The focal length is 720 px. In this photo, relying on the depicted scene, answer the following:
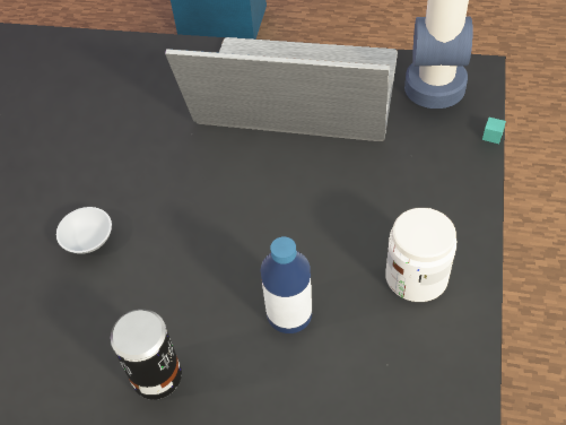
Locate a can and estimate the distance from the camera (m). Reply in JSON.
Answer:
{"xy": [146, 354], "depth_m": 0.815}

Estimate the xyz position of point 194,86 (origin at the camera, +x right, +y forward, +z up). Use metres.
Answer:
(-0.134, 1.090, 0.192)

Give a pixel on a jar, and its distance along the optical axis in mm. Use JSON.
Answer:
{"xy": [420, 254], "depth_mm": 893}

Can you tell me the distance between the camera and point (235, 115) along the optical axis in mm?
1154

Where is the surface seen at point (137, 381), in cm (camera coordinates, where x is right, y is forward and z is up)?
(-17.7, 86.5, -20.5)

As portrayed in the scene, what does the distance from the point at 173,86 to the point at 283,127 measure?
9.21 inches

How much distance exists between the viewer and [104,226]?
106.9 cm

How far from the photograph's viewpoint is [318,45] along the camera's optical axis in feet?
4.221

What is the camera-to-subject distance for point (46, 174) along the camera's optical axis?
3.780 feet

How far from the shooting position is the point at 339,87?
1027 mm

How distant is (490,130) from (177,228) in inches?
19.67

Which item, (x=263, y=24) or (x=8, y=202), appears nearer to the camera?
(x=8, y=202)

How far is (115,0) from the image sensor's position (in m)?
2.443

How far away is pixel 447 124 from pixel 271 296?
46.0 cm

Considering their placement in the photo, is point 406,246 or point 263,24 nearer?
point 406,246

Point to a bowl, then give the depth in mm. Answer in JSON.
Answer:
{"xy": [84, 230], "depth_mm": 1074}

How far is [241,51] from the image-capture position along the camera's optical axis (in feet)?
4.233

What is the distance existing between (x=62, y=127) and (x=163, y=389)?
544mm

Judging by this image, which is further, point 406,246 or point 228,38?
point 228,38

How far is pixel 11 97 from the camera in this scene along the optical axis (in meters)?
1.270

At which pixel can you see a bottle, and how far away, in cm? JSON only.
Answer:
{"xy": [287, 287], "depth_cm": 86.9}
